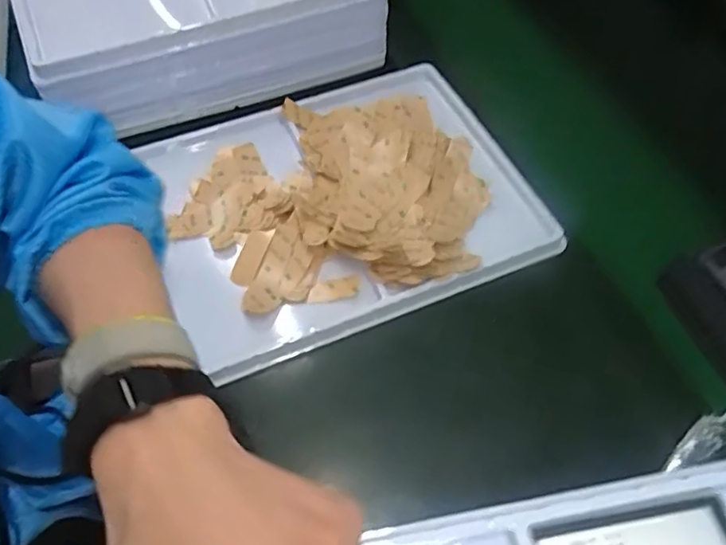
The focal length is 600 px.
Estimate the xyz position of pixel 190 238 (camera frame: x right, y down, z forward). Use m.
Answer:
(-0.144, -0.028, 0.500)

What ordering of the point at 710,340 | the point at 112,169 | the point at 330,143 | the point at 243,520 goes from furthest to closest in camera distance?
1. the point at 330,143
2. the point at 710,340
3. the point at 112,169
4. the point at 243,520

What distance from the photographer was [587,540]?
278 mm

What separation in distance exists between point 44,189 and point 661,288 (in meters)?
0.45

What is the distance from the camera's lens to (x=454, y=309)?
488 mm

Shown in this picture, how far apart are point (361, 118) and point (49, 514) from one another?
1.343ft

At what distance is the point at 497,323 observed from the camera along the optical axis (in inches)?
19.64

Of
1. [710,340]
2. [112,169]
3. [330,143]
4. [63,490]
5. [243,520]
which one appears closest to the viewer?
[243,520]

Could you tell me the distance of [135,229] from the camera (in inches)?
13.84

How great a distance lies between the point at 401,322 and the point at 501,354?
0.09 meters

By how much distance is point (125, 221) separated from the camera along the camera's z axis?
35.0 centimetres

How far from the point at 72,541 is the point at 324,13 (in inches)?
18.65

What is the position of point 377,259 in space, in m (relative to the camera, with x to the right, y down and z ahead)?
(0.011, -0.010, 0.469)

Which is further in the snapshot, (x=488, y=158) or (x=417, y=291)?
(x=488, y=158)

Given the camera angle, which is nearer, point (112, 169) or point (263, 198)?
point (112, 169)

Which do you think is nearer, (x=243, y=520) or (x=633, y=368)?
(x=243, y=520)

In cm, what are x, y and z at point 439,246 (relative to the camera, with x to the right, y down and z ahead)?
(6.0, -2.1, 48.3)

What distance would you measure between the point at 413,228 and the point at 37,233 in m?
0.28

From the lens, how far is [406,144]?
0.54 m

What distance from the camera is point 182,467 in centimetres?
23.1

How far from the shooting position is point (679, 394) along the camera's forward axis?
47.1 centimetres

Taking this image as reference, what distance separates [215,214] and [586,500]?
36.0 cm

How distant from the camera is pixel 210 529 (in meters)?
0.21
